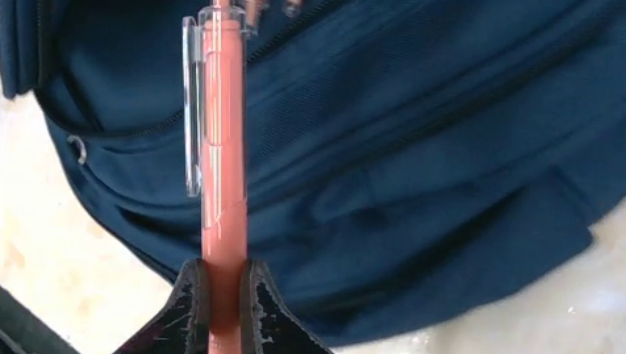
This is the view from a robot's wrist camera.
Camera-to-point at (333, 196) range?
22 centimeters.
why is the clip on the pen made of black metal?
It isn't black metal, the clip looks like clear plastic.
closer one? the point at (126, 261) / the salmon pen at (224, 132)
The salmon pen at (224, 132).
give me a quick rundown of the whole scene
A salmon-pink pen with a clear clip is held upright in the frame by dark gripper fingers at the bottom edge. Behind it is a navy fabric item with zips, probably a bag, lying on a pale mottled surface.
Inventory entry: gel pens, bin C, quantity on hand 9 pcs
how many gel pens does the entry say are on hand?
The entry lists 9 pcs on hand.
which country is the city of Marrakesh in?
Morocco
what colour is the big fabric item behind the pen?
Dark navy blue
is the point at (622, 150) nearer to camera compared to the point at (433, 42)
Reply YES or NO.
NO.
